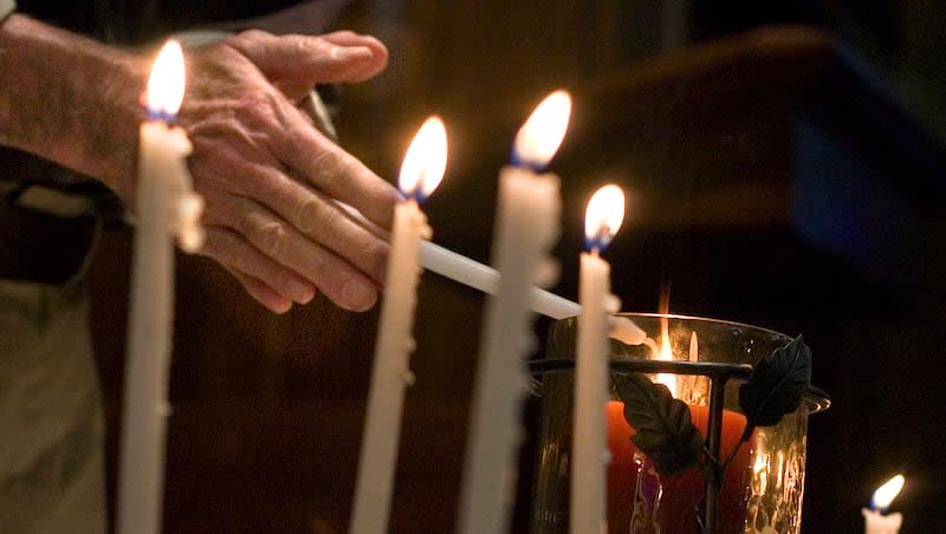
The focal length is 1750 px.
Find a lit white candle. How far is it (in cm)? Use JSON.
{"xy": [491, 282], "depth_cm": 90.6}
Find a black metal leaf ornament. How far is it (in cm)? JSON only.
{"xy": [660, 424], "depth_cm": 89.3}
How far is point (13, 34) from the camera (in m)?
1.193
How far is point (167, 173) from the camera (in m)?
0.614
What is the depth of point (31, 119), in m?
1.194
